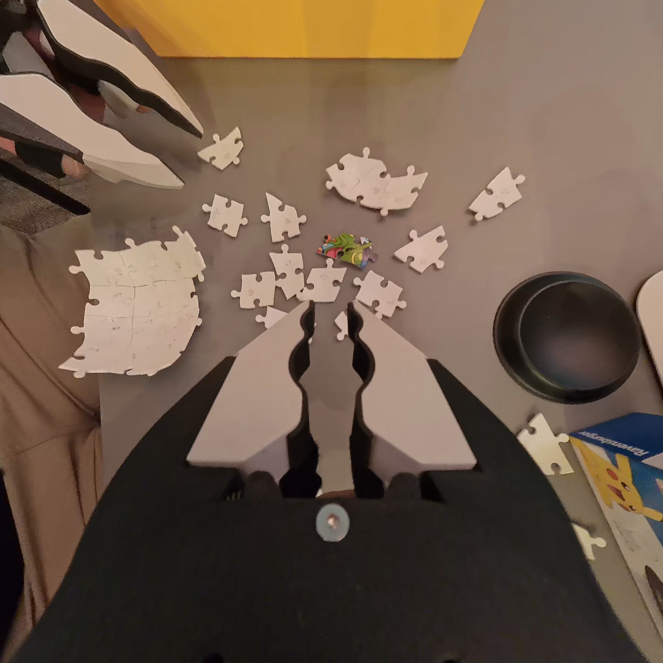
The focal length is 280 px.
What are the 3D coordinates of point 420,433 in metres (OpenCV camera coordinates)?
(0.023, 0.026, 0.070)

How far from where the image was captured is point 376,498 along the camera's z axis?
19.4 cm

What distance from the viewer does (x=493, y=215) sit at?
0.206 metres

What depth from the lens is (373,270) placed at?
0.699 feet

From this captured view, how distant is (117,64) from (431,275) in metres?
0.246

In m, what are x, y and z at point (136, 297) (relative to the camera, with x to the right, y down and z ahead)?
(-0.157, -0.028, 0.224)

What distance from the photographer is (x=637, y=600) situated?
17.2 centimetres

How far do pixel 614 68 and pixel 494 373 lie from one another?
248mm

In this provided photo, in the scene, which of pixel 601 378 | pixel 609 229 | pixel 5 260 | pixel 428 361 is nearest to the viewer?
pixel 428 361

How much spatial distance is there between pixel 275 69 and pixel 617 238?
0.301 metres

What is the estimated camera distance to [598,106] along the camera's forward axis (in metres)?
0.208

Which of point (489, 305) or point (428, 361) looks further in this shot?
point (489, 305)

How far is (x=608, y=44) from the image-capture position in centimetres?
21.2

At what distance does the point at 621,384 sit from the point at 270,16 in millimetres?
360

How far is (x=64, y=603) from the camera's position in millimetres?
43

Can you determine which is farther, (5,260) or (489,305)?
(5,260)

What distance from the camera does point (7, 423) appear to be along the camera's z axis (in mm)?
248
